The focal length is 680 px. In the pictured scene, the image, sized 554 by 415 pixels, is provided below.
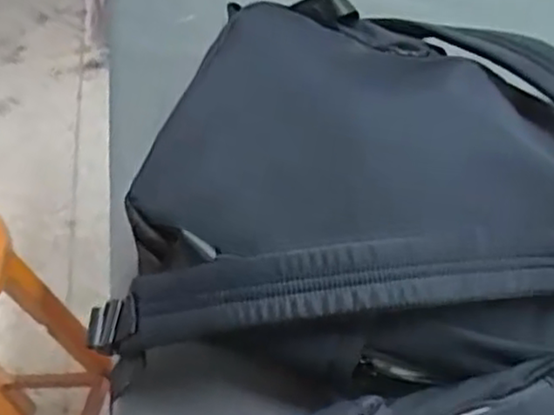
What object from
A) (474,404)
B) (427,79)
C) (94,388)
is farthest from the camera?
(94,388)

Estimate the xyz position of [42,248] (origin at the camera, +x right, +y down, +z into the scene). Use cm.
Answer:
(-68.1, 12.0, 212.4)

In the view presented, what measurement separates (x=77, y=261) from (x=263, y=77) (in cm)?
168.6

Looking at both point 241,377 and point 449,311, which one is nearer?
point 449,311

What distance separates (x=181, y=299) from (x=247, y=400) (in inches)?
4.43

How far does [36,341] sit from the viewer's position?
140.8 centimetres

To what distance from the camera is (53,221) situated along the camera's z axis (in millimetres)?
2146

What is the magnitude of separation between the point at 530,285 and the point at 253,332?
6.95 inches

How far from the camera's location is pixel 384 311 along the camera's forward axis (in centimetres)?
41.0

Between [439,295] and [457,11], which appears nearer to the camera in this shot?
[439,295]

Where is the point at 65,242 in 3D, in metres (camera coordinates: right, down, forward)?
(-0.622, 0.106, 2.150)

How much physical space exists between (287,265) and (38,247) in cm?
184.1

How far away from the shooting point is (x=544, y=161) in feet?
1.637

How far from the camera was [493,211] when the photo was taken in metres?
0.446

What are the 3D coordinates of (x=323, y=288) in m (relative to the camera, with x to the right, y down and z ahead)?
(0.029, 0.050, 0.418)

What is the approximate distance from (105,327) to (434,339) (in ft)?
0.689

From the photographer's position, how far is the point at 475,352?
0.422 m

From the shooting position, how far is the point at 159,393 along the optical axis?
0.501 metres

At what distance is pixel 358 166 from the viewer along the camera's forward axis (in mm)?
508

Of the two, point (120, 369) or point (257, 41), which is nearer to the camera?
point (120, 369)

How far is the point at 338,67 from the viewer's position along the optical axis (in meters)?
0.595

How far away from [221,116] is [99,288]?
165.0 cm

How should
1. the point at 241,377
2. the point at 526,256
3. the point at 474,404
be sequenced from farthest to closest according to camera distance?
the point at 241,377, the point at 526,256, the point at 474,404
